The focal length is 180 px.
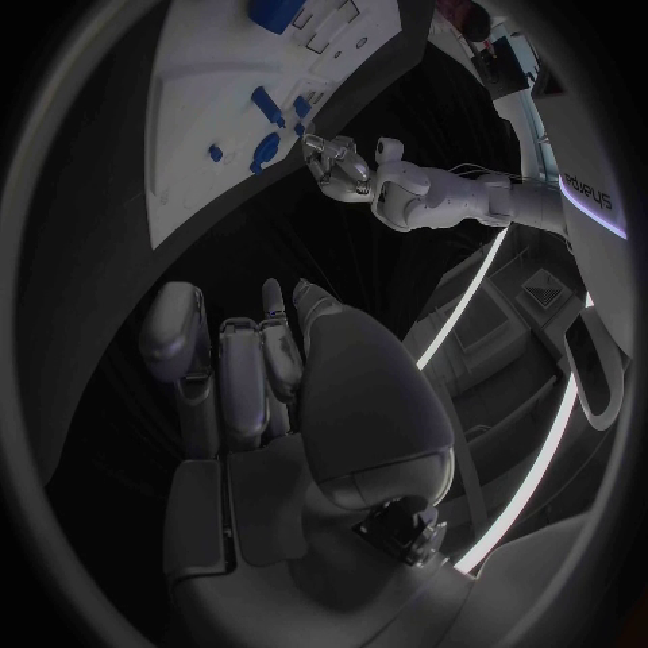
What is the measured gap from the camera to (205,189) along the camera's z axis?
0.525ft

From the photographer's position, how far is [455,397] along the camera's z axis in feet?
6.11

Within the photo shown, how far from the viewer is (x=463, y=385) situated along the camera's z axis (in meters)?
1.80

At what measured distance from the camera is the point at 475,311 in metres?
1.87

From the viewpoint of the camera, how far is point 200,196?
159 mm

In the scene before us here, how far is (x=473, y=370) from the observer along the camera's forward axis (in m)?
1.76

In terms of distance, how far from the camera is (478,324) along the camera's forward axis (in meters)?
1.81

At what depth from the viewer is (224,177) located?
0.18 m
